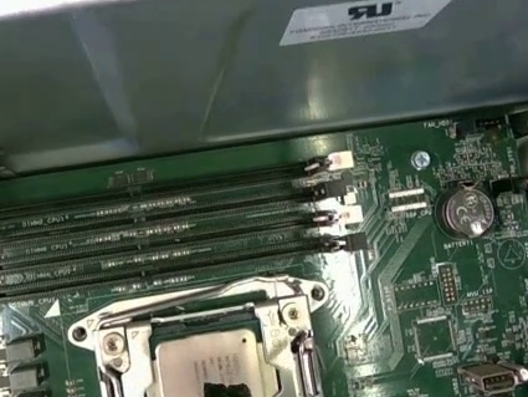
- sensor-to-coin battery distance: 7.7 in
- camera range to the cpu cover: 7.2 in
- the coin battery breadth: 0.9 in
